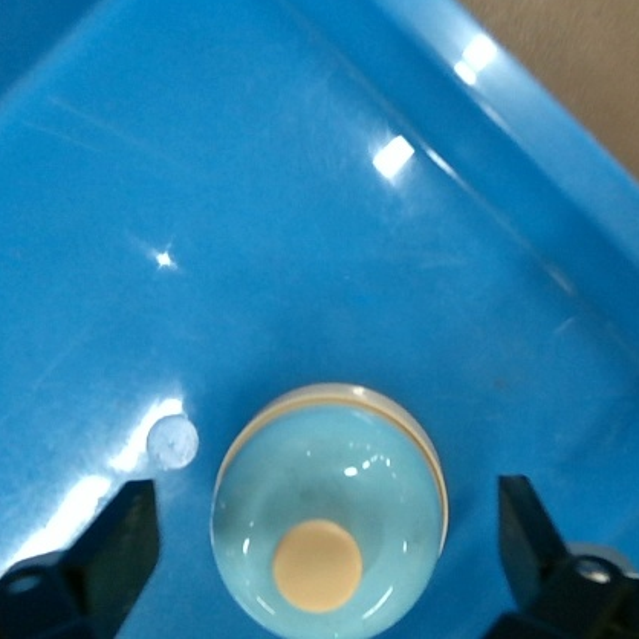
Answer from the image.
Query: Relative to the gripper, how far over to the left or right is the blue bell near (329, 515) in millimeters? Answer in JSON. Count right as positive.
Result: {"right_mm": 2}
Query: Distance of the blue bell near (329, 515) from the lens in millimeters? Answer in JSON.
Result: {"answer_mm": 136}
